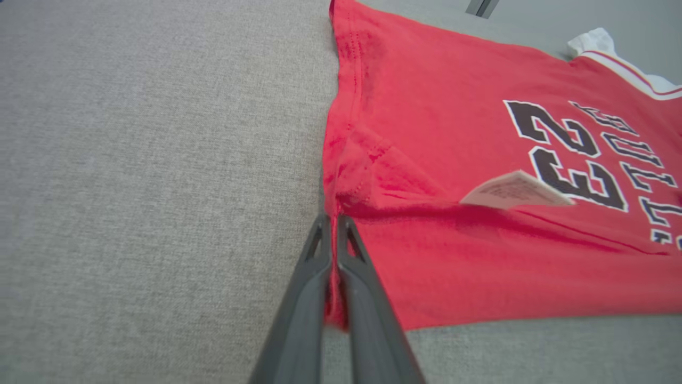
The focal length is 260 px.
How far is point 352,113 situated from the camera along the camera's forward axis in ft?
0.546

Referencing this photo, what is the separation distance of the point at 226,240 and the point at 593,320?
0.682 ft

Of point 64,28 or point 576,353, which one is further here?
point 64,28

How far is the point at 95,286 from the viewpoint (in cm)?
10.4

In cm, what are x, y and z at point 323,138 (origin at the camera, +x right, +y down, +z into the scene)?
(-1.2, -3.9, 16.0)

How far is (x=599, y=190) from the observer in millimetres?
178

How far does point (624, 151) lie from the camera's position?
0.209 metres

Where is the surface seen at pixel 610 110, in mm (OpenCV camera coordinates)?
(259, -88, 239)

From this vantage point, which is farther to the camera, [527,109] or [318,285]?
[527,109]

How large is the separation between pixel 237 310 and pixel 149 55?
7.24 inches

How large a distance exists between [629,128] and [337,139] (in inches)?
11.15

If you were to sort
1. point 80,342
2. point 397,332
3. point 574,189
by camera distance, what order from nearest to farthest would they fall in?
1. point 397,332
2. point 80,342
3. point 574,189

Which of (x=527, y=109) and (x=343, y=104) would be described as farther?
(x=527, y=109)

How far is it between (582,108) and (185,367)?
0.345m

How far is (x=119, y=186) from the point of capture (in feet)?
0.410

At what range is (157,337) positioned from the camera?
0.330ft

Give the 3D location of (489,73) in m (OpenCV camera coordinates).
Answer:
(0.130, -0.113, 0.227)

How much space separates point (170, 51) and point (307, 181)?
0.144 metres

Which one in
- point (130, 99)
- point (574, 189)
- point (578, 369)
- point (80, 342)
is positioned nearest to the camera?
point (80, 342)

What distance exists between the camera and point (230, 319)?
10.9cm

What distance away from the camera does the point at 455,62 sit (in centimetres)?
22.4

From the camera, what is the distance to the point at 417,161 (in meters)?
0.158

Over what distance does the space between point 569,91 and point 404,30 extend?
6.62 inches
